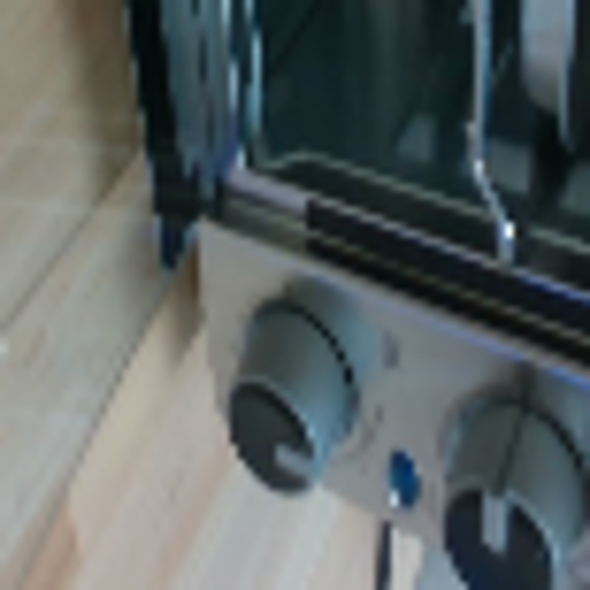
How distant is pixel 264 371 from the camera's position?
0.276 m

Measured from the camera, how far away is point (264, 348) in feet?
0.921

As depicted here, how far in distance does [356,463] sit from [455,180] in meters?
0.075

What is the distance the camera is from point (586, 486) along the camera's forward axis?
0.263 metres

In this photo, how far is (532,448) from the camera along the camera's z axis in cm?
25.6

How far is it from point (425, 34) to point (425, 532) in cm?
12.1

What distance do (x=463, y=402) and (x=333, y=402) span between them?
37 mm

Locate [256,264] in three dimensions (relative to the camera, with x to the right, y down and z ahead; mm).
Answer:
(-12, -7, 287)

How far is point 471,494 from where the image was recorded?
0.255m

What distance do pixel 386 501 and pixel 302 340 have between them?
52 mm

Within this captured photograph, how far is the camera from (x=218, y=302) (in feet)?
0.988

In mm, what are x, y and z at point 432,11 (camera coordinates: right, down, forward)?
(47, -72, 319)

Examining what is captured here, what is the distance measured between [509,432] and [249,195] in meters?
0.092

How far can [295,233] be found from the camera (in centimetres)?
28.4

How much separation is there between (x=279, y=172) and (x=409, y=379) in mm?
60

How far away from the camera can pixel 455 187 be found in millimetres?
275

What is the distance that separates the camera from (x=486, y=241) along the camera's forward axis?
0.865ft

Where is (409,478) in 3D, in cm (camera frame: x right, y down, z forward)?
(3.5, 4.2, 29.5)
